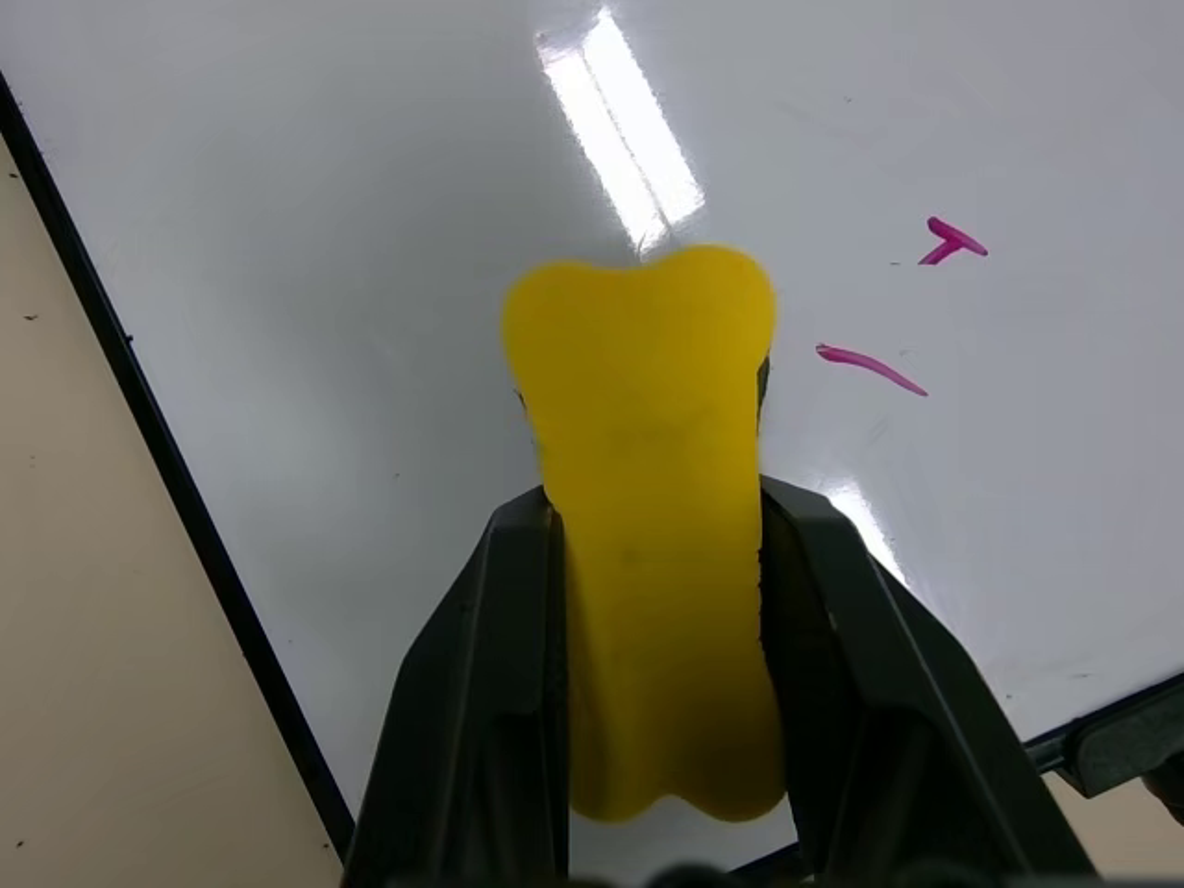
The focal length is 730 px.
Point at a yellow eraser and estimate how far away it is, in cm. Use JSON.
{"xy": [635, 361], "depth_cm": 8.5}
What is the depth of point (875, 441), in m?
0.116
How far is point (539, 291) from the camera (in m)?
0.090
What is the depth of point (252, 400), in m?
0.120
